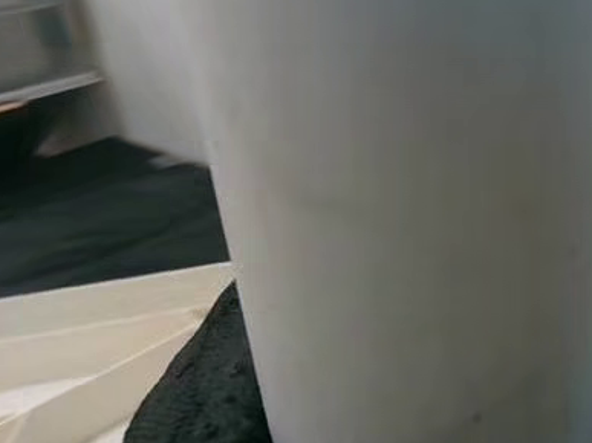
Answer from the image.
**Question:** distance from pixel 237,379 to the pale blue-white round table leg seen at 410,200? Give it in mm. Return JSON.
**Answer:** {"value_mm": 27}

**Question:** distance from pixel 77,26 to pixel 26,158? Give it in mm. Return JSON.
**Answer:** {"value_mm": 215}

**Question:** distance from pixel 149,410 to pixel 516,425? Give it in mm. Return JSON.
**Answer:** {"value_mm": 36}

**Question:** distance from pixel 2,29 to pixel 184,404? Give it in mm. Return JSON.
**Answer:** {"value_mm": 985}

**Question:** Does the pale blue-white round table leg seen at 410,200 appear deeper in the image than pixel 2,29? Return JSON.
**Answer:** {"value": false}

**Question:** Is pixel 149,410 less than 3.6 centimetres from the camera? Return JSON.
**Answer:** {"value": false}

